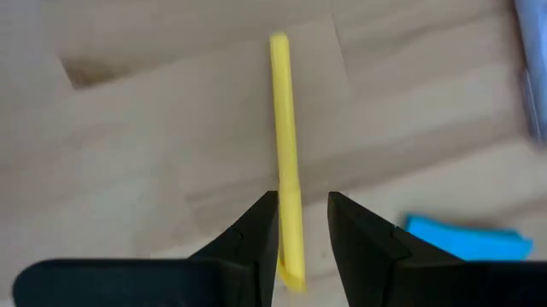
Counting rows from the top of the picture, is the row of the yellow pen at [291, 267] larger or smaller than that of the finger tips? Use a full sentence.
The row number is larger for the yellow pen at [291, 267].
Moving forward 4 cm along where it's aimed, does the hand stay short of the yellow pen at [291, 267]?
no
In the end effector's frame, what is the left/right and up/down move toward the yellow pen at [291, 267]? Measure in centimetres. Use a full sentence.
You point straight at the yellow pen at [291, 267] after moving 0 cm left and 5 cm down.
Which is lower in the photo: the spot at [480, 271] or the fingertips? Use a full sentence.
In the photo, the spot at [480, 271] appears lower than the fingertips.
